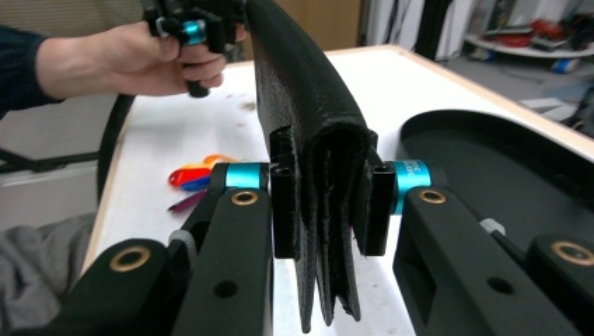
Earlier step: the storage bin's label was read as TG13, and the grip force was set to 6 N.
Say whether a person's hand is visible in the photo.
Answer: Yes, at upper left
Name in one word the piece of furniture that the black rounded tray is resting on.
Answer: Table
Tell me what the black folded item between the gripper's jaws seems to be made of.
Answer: Black leather or imitation leather
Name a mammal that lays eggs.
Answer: The echidna is a mammal that lays eggs.
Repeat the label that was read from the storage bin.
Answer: TG13
please estimate depth for the wallet near <308, 105>
(Unit: centimeters) Just the number.
Answer: 9.1
